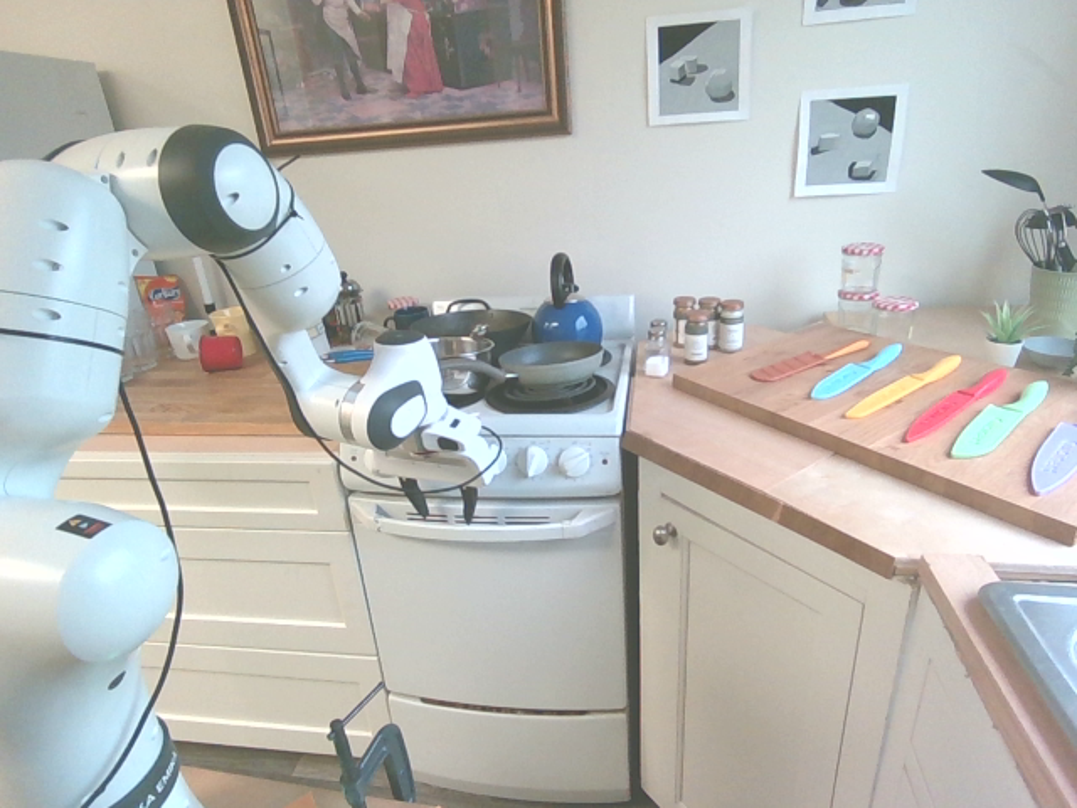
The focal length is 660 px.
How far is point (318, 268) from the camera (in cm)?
69.8
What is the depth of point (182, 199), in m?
0.506
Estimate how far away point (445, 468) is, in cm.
101.9
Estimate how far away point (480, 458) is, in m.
0.988
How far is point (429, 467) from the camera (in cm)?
102.9
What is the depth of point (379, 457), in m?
1.058
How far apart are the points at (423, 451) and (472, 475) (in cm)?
8.2
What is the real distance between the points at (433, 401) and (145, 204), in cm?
49.0
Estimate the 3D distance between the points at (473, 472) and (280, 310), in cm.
39.9
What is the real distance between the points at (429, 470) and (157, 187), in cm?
60.3
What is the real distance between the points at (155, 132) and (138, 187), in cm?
5.1
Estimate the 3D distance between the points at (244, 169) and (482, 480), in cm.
58.6
